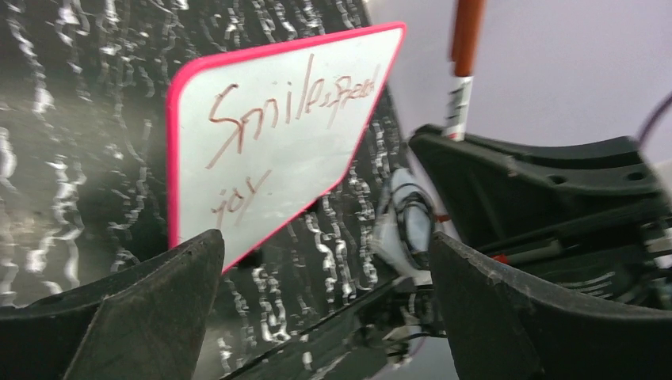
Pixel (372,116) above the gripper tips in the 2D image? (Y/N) Y.
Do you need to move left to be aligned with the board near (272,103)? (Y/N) Y
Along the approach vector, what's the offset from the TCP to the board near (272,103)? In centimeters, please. 16.4 cm ahead.
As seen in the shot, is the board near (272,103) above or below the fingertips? The board near (272,103) appears above the fingertips in the shot.
